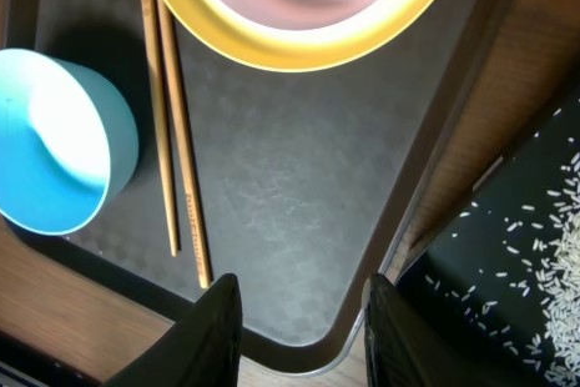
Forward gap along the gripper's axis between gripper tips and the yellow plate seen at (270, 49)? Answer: ~16.9 cm.
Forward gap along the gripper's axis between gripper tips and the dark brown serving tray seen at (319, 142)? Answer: ~16.3 cm.
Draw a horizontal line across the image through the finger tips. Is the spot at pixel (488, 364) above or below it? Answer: Below.
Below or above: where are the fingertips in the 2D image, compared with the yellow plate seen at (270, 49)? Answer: Below.
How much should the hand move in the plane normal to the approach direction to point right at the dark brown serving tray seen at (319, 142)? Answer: Right by 1.3 cm / down by 2.4 cm.
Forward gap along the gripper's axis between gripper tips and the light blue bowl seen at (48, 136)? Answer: ~21.3 cm.
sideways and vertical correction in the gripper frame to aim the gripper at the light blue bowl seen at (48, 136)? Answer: Left by 19.2 cm / down by 4.0 cm.
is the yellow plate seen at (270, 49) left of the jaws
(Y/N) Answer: Y.
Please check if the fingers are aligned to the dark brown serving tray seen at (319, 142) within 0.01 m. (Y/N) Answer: N.
